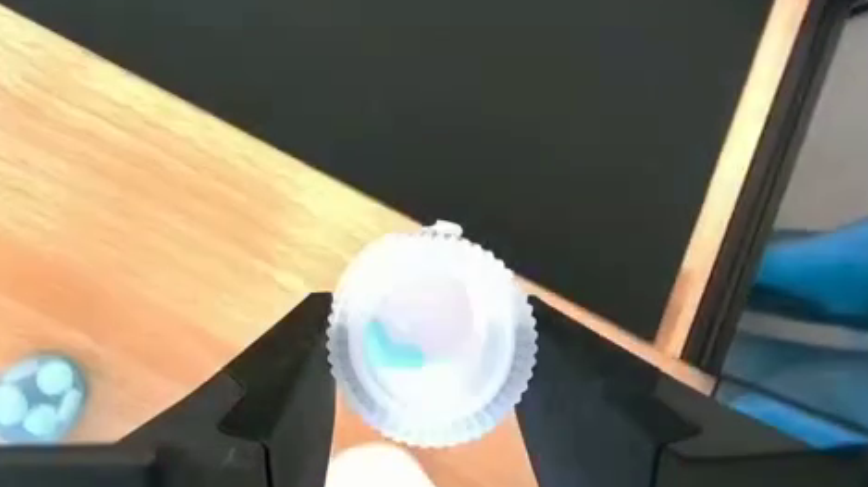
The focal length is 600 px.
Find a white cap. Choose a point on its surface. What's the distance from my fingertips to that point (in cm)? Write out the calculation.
Where the fingertips would meet: at (423, 321), depth ≈ 11.0 cm
White cap: at (430, 315), depth ≈ 8.8 cm
Ahead = object depth − fingertip depth = 8.8 − 11.0 = -2.2 cm
Right of the fingertips ≈ -0.1 cm
Down from the fingertips ≈ -0.4 cm
Distance = √(ahead² + right² + down²) = √((-2.2)² + (-0.1)² + (-0.4)²) = 2.2 cm
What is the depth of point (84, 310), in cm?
15.5
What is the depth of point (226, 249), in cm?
16.3
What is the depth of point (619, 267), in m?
0.238
